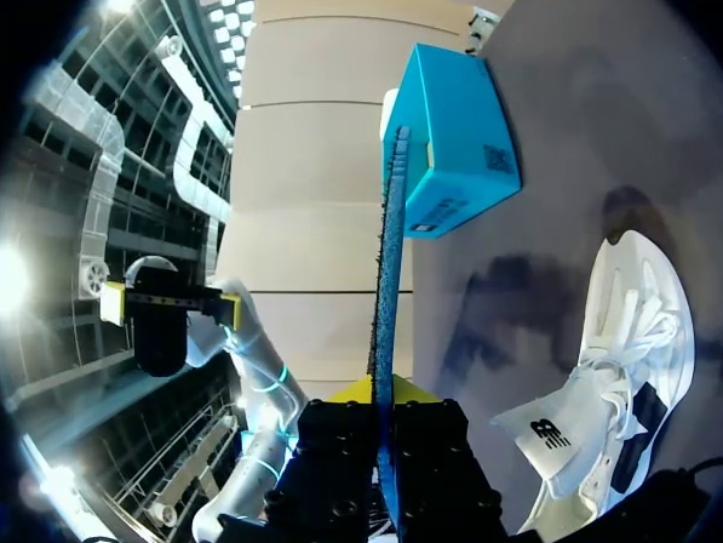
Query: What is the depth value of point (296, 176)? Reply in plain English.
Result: From where the picture was taken, point (296, 176) is about 66.6 inches away.
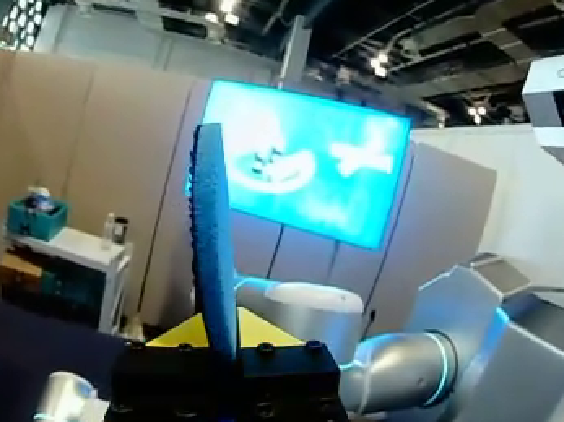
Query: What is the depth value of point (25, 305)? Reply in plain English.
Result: From where the picture was taken, point (25, 305) is about 62.9 inches away.
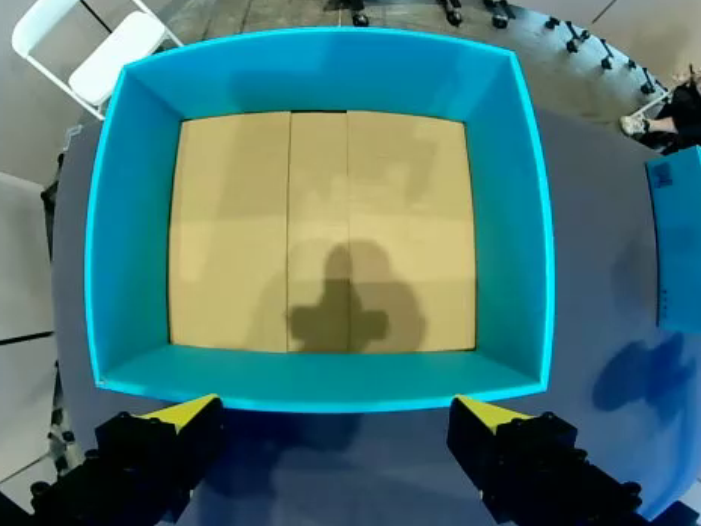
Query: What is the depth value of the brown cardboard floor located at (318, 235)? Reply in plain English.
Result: From where the picture was taken, the brown cardboard floor located at (318, 235) is about 13.4 inches away.
